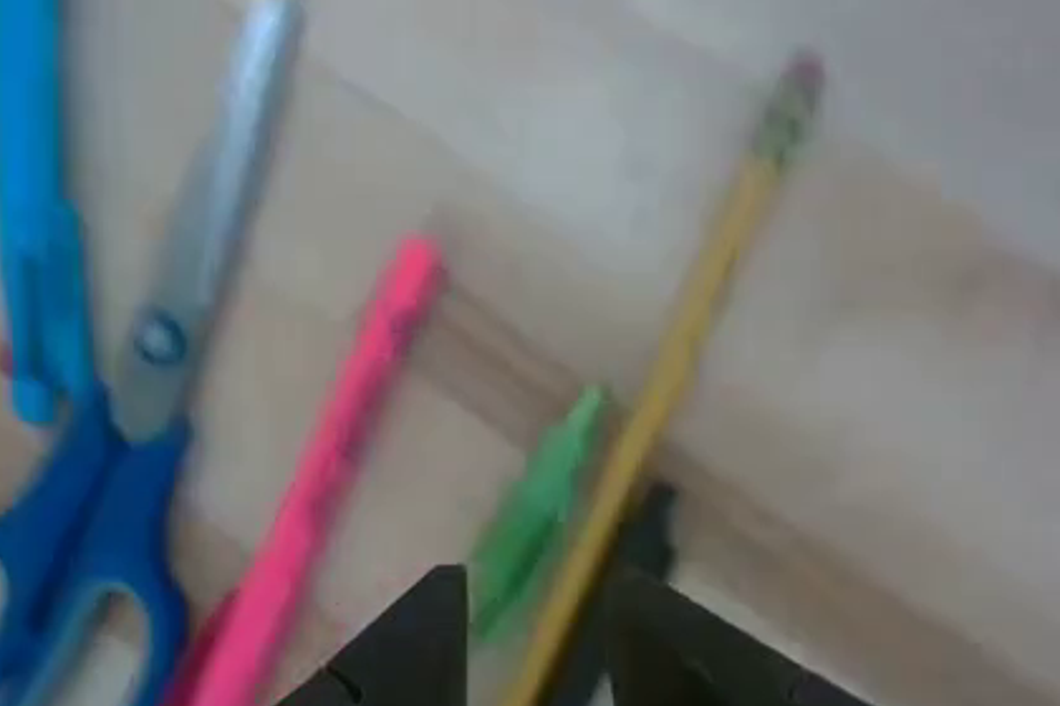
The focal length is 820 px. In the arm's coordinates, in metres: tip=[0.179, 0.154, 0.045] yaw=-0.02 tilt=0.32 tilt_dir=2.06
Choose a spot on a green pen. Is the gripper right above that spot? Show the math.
Green pen: pixel (511, 561)
Spot straight below the gripper: (558, 523)
Gap right in the picture ≈ -0.010 m
Gap up in the picture ≈ -0.008 m
Picture right, in the arm's axes = (cos(yaw), sin(yaw)) = (cos(-0.02), sin(-0.02)) = (1.000, -0.020)
Picture up, in the arm's axes = (-sin(yaw), cos(yaw)) = (0.020, 1.000)
Move = gap right × picture right + gap up × picture up = -0.010 × (1.000, -0.020) + (-0.008) × (0.020, 1.000) = (-0.010, -0.008) m
Goal = tip + move = (0.179, 0.154) + (-0.010, -0.008) = (0.169, 0.146) m
Distance to move = √((-0.010)² + (-0.008)²) = 0.013 m
Lined up (within 0.02 m)? 0.013 < 0.02, so yes
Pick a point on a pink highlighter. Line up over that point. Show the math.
Pink highlighter: pixel (241, 639)
Spot straight below the gripper: (558, 523)
Gap right in the picture ≈ -0.067 m
Gap up in the picture ≈ -0.026 m
Picture right, in the arm's axes = (cos(yaw), sin(yaw)) = (cos(-0.02), sin(-0.02)) = (1.000, -0.020)
Picture up, in the arm's axes = (-sin(yaw), cos(yaw)) = (0.020, 1.000)
Move = gap right × picture right + gap up × picture up = -0.067 × (1.000, -0.020) + (-0.026) × (0.020, 1.000) = (-0.068, -0.025) m
Goal = tip + move = (0.179, 0.154) + (-0.068, -0.025) = (0.111, 0.129) m
Distance to move = √((-0.068)² + (-0.025)²) = 0.072 m
Lined up already (within 0.02 m)? 0.072 ≥ 0.02, so no
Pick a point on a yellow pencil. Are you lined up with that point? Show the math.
Yellow pencil: pixel (786, 124)
Spot straight below the gripper: (558, 523)
Gap right in the picture ≈ 0.043 m
Gap up in the picture ≈ 0.080 m
Picture right, in the arm's axes = (cos(yaw), sin(yaw)) = (cos(-0.02), sin(-0.02)) = (1.000, -0.020)
Picture up, in the arm's axes = (-sin(yaw), cos(yaw)) = (0.020, 1.000)
Move = gap right × picture right + gap up × picture up = 0.043 × (1.000, -0.020) + 0.080 × (0.020, 1.000) = (0.045, 0.079) m
Goal = tip + move = (0.179, 0.154) + (0.045, 0.079) = (0.224, 0.233) m
Distance to move = √(0.045² + 0.079²) = 0.091 m
Lined up (within 0.02 m)? 0.091 ≥ 0.02, so no
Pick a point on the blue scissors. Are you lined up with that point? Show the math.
Blue scissors: pixel (71, 543)
Spot straight below the gripper: (558, 523)
Gap right in the picture ≈ -0.108 m
Gap up in the picture ≈ -0.007 m
Picture right, in the arm's axes = (cos(yaw), sin(yaw)) = (cos(-0.02), sin(-0.02)) = (1.000, -0.020)
Picture up, in the arm's axes = (-sin(yaw), cos(yaw)) = (0.020, 1.000)
Move = gap right × picture right + gap up × picture up = -0.108 × (1.000, -0.020) + (-0.007) × (0.020, 1.000) = (-0.108, -0.005) m
Goal = tip + move = (0.179, 0.154) + (-0.108, -0.005) = (0.071, 0.149) m
Distance to move = √((-0.108)² + (-0.005)²) = 0.108 m
Lined up (within 0.02 m)? 0.108 ≥ 0.02, so no
